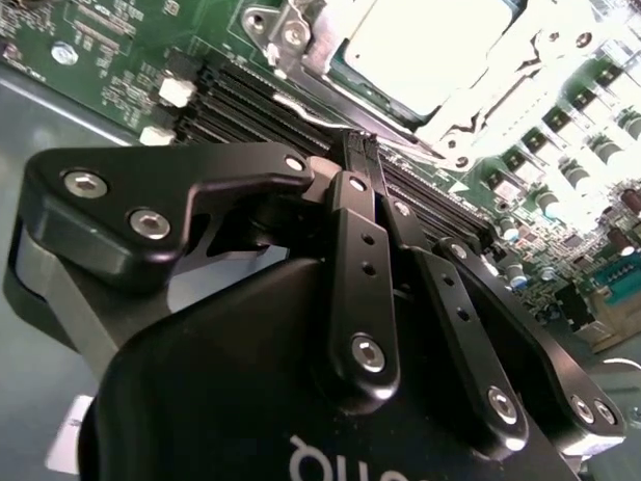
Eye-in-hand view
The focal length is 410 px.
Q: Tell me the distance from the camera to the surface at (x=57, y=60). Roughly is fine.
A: 14 centimetres.
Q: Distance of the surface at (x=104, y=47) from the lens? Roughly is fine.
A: 14 centimetres.
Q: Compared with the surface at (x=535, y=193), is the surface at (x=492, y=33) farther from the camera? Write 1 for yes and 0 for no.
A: 0
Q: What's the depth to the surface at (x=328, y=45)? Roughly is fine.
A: 13 centimetres.
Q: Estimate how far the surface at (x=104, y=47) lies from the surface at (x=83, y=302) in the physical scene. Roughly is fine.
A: 11 centimetres.
